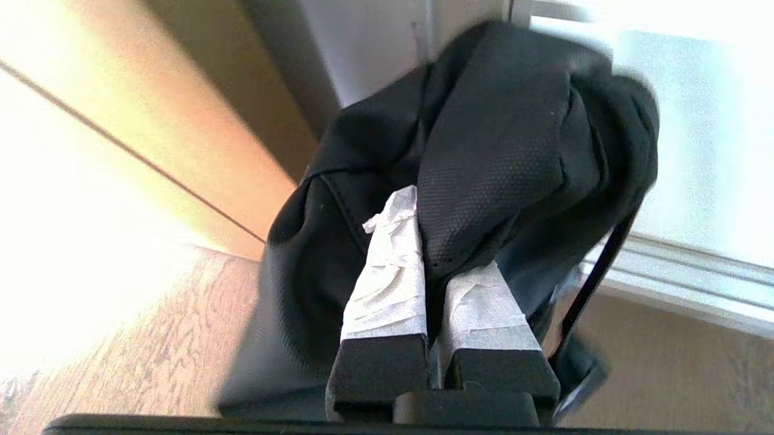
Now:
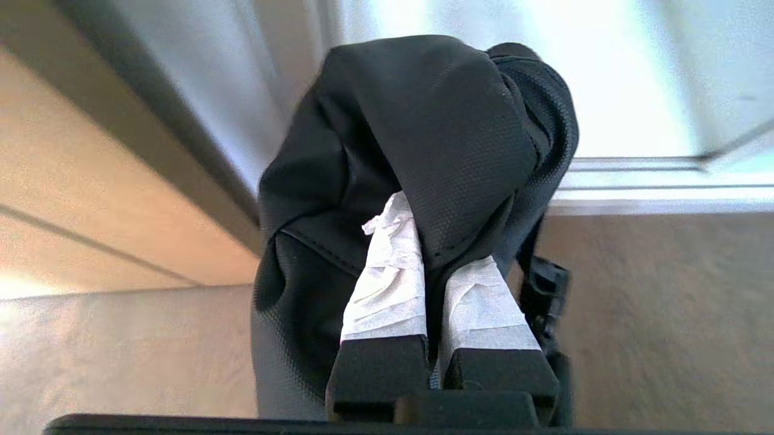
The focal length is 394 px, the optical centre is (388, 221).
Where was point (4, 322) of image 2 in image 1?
[170, 258]
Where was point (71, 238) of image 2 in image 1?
[235, 226]
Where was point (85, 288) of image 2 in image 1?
[230, 252]
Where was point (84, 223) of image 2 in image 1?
[249, 221]
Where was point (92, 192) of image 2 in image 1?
[264, 208]
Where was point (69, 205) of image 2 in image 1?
[245, 210]
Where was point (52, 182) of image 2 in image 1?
[240, 195]
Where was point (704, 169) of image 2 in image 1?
out of view
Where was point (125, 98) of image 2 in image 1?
[313, 151]
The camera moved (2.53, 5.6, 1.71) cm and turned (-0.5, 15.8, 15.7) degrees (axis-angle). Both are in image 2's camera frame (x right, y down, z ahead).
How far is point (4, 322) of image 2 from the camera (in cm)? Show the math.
Match in image 1: (170, 258)
Lens distortion: small
Corrected for the turn = (170, 258) rotated by (0.5, -15.8, -15.7) degrees = (24, 350)
Disparity in y = 350 - 322 = 28 px
Pixels from centre = 350 - 221 = 129 px
Depth = (focal length * move down - pixels from centre * move ahead) / disparity = (394 * 5.6 - 129 * 1.71) / 28 = (2206.4 - 220.59) / 28 = 1985.81 / 28 = 70.9 cm
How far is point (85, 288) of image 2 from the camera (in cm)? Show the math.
Match in image 1: (230, 252)
Lens distortion: small
Corrected for the turn = (230, 252) rotated by (0.5, -15.8, -15.7) degrees = (103, 318)
Disparity in y = 318 - 288 = 30 px
Pixels from centre = 318 - 221 = 97 px
Depth = (focal length * move down - pixels from centre * move ahead) / disparity = (394 * 5.6 - 97 * 1.71) / 30 = (2206.4 - 165.87) / 30 = 2040.53 / 30 = 68.0 cm
